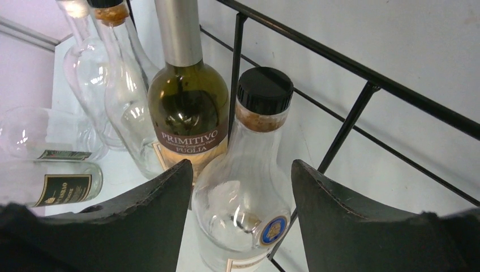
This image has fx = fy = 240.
When shrinking the frame from the left edge only, which survives the crop longest, the black cap at <265, 85> or the wine bottle at <41, 182>?
[a] the black cap [b] the wine bottle
Answer:
a
If the black cap at <265, 85> is struck on the side facing away from the wine bottle at <41, 182>, which way does it get knocked from the camera's view, left or right?
[a] right [b] left
Answer:
b
If the black cap at <265, 85> and the wine bottle at <41, 182> swapped places, would the black cap at <265, 85> end up closer to the camera than it is now?
[a] no [b] yes
Answer:
a
